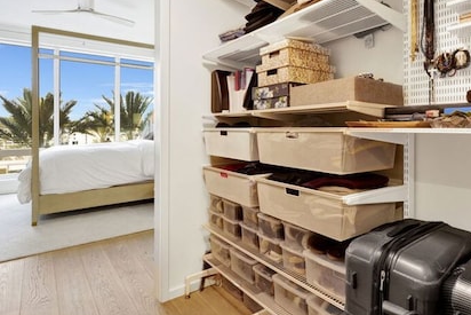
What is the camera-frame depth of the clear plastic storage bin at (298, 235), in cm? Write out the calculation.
Edge pixels: (283, 222), (310, 233)
True size across the view ≈ 14.8 cm
Apparent size = √((310 - 283)² + (233 - 222)²) = 29 px
Focal length ≈ 300 px
Distance from the camera = focal length × true size / apparent size = 300 × 14.8 / 29 = 153.1 cm
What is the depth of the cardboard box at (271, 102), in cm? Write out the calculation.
Edge pixels: (252, 105), (289, 101)
True size across the view ≈ 20.3 cm
Apparent size = √((289 - 252)² + (105 - 101)²) = 37 px
Distance from the camera = focal length × true size / apparent size = 300 × 20.3 / 37 = 164.6 cm
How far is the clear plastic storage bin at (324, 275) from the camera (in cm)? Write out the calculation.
Edge pixels: (304, 251), (344, 302)
True size across the view ≈ 28.1 cm
Apparent size = √((344 - 304)² + (302 - 251)²) = 65 px
Distance from the camera = focal length × true size / apparent size = 300 × 28.1 / 65 = 129.7 cm
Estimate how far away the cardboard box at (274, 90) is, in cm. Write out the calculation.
Edge pixels: (252, 90), (302, 84)
True size across the view ≈ 27.6 cm
Apparent size = √((302 - 252)² + (90 - 84)²) = 50 px
Distance from the camera = focal length × true size / apparent size = 300 × 27.6 / 50 = 165.6 cm
